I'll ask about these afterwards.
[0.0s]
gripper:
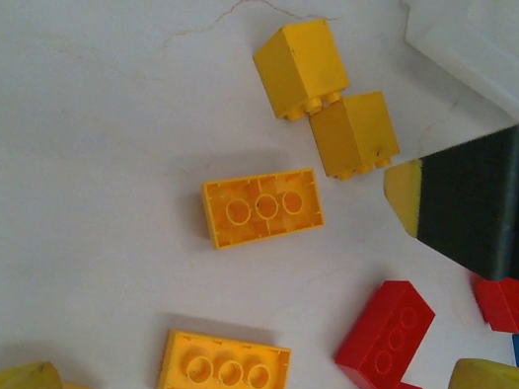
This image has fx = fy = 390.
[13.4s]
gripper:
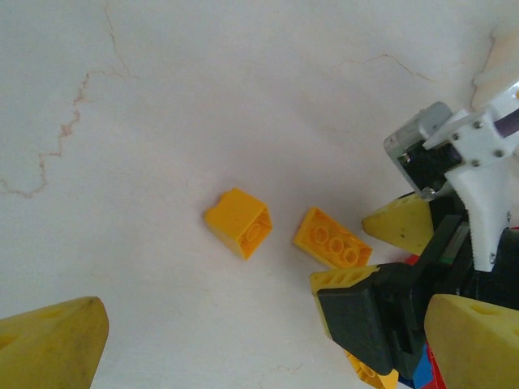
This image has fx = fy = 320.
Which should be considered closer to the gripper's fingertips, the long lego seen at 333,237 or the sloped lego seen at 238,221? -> sloped lego
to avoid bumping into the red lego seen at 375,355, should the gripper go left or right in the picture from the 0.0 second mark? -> left
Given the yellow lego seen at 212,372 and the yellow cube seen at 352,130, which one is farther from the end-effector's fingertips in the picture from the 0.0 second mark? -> yellow cube
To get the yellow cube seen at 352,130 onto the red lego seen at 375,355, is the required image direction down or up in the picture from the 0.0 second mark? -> down
